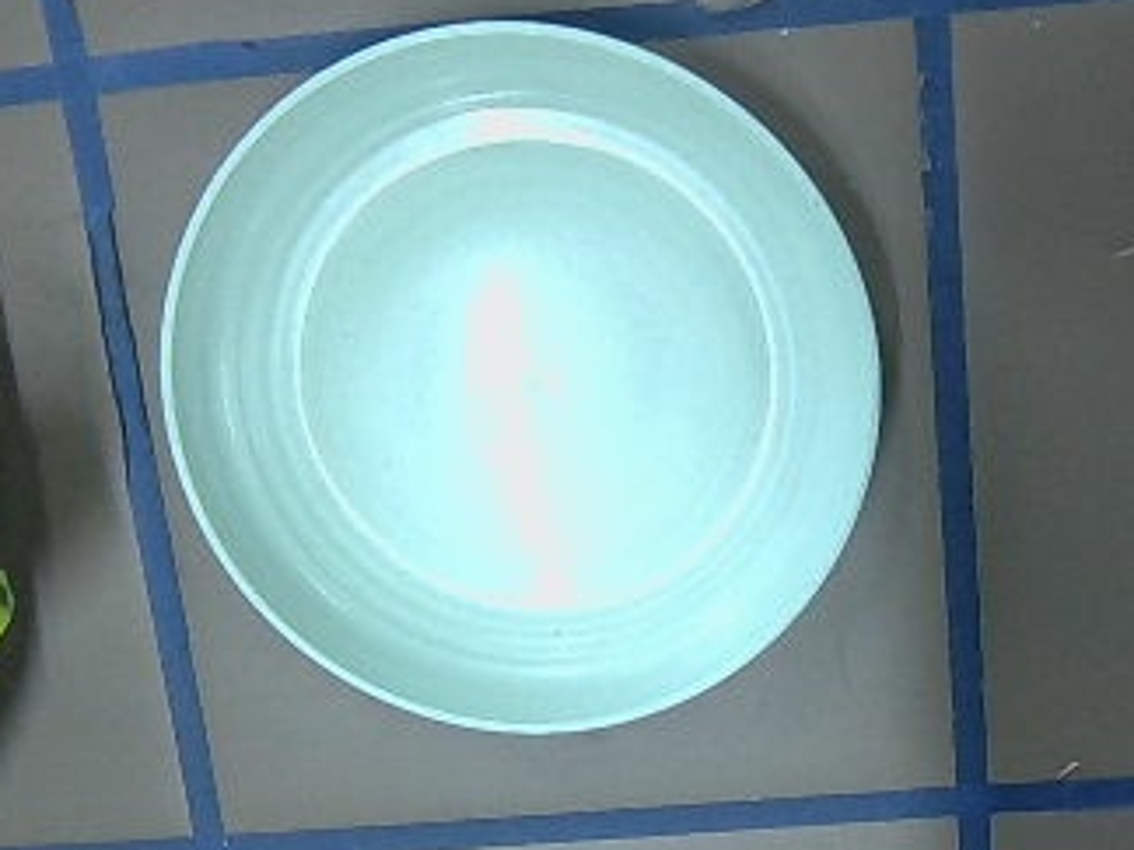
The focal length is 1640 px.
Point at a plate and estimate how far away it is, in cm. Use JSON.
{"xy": [523, 337], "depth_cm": 46.1}
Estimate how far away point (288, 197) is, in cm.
44.2
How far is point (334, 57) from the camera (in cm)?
45.0
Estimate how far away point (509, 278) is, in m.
0.456
